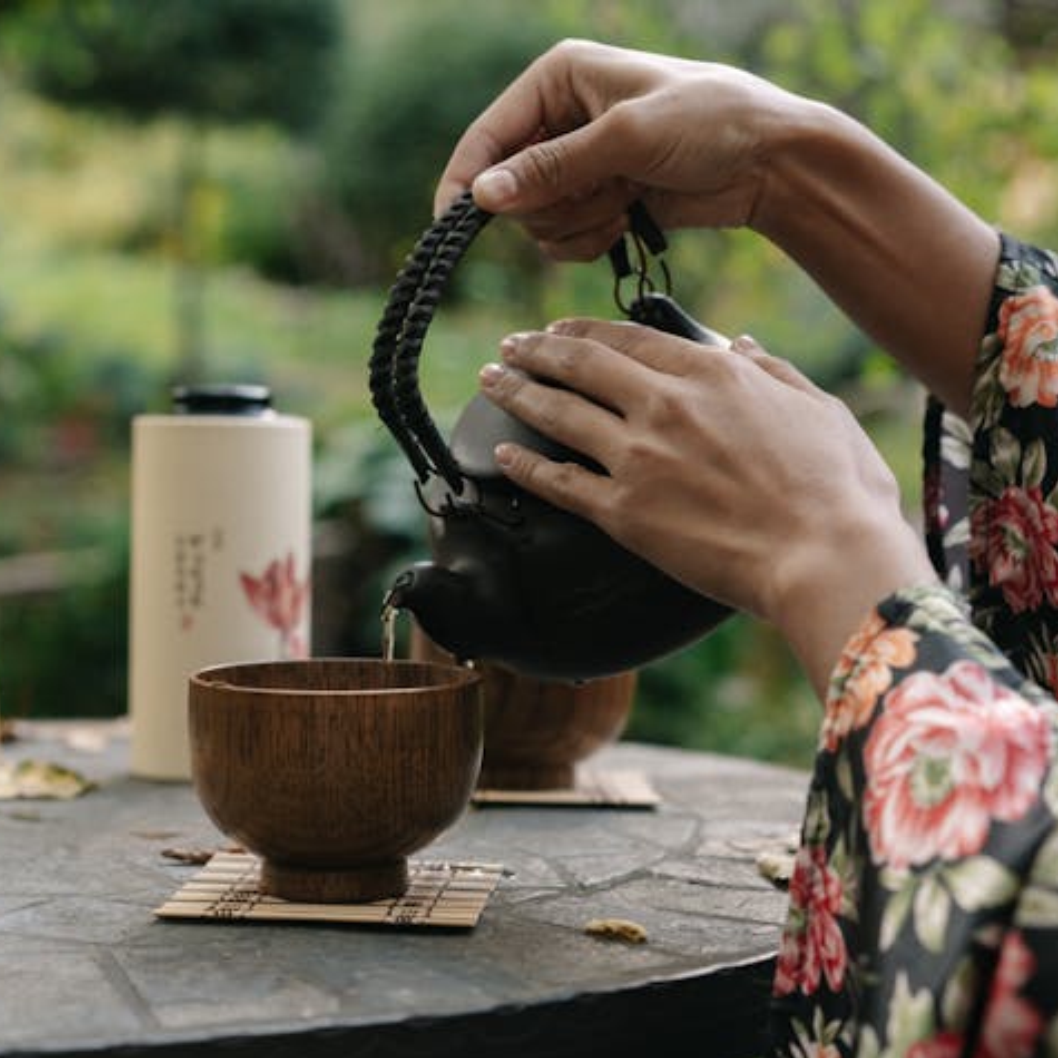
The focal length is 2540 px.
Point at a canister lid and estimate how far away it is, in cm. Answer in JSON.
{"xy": [221, 399], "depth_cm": 122.2}
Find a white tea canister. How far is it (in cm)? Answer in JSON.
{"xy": [214, 555], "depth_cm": 120.9}
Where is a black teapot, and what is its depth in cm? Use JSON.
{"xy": [504, 529], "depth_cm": 94.4}
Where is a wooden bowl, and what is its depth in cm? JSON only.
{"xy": [335, 767], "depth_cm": 90.8}
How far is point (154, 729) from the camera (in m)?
1.211
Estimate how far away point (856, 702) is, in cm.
83.8
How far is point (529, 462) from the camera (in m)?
0.938
